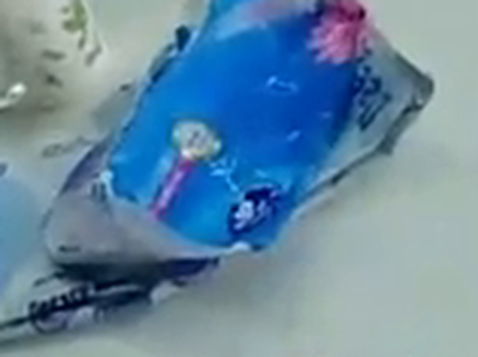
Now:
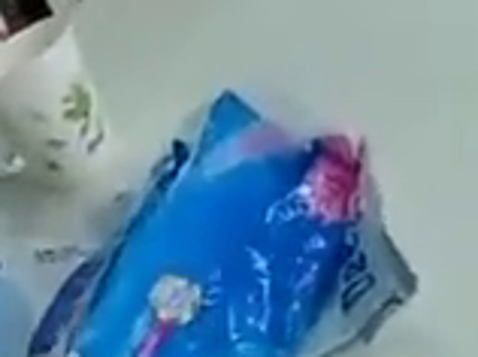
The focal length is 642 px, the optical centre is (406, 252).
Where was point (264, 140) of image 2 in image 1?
[268, 8]
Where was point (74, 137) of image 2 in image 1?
[72, 49]
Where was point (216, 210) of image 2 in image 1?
[228, 69]
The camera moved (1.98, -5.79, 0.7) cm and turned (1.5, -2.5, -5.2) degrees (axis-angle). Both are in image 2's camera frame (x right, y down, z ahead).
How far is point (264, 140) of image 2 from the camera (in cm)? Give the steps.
In image 1: (268, 8)
Lens distortion: too large to triangulate
Estimated depth: about 25.3 cm
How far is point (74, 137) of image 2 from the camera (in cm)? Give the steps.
In image 1: (72, 49)
Lens distortion: too large to triangulate
Estimated depth: about 31.2 cm
